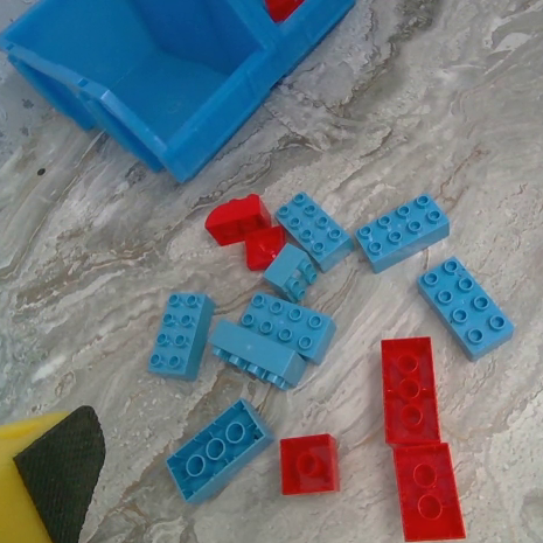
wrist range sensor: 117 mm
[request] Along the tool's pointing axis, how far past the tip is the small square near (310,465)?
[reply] 128 mm
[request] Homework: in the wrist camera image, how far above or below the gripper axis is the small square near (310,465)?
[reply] down: 155 mm
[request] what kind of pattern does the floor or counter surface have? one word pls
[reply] marbled
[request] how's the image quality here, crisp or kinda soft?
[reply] a bit soft and grainy
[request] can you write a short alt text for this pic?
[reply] red and blue toy bricks scattered on a grey marbled surface near a blue plastic container.
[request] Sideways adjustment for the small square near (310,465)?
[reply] left: 4 mm
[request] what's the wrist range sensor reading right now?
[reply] 117 mm
